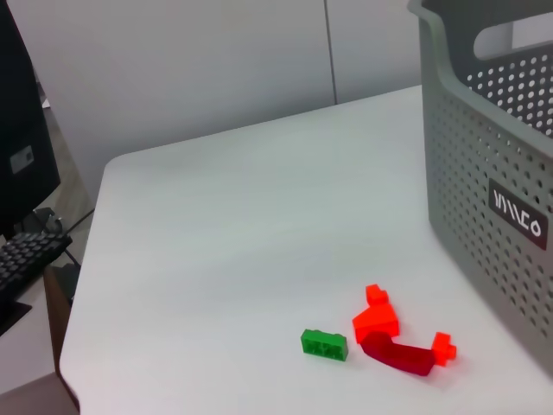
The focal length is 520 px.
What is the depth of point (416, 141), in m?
0.621
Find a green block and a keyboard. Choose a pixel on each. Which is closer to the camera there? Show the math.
Green block: at (317, 343), depth ≈ 37.1 cm
Keyboard: at (26, 255), depth ≈ 89.4 cm
Comparison: 37.1 < 89.4
Closer: green block
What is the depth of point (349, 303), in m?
0.415
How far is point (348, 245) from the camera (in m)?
0.477
